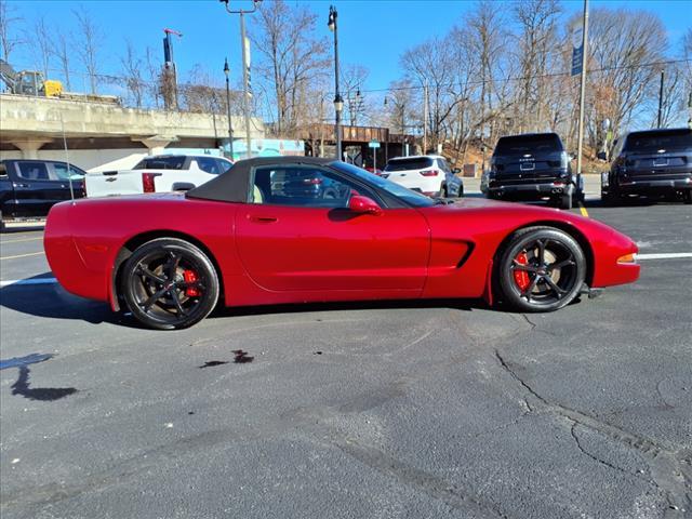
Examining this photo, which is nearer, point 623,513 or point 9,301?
point 623,513

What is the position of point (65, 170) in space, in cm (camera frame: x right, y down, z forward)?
(-759, -241, 1305)

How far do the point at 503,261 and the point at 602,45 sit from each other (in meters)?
72.8

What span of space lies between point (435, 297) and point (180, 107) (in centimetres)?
3557

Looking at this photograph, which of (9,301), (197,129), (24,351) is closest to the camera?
(24,351)

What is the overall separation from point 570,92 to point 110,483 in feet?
200

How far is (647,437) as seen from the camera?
7.06 feet

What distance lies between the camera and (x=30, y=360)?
3479mm

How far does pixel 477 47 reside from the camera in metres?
55.8

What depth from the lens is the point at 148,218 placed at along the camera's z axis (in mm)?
3834

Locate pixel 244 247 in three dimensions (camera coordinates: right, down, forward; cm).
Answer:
(-79, -10, 376)

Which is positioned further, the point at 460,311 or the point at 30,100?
the point at 30,100

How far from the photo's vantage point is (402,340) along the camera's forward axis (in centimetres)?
345

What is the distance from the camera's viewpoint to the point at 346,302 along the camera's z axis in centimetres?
439

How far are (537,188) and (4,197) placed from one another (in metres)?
12.3

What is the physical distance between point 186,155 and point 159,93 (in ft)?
80.9

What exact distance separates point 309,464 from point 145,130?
30379 mm

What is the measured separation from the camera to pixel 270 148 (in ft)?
113

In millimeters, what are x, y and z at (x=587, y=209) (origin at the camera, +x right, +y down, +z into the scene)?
(5691, -1184, 11352)

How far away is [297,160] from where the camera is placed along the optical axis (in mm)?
4039

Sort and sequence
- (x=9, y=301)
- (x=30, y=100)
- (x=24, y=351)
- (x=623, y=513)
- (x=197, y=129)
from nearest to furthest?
(x=623, y=513), (x=24, y=351), (x=9, y=301), (x=30, y=100), (x=197, y=129)

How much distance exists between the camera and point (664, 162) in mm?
10344

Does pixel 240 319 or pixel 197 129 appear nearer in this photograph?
pixel 240 319
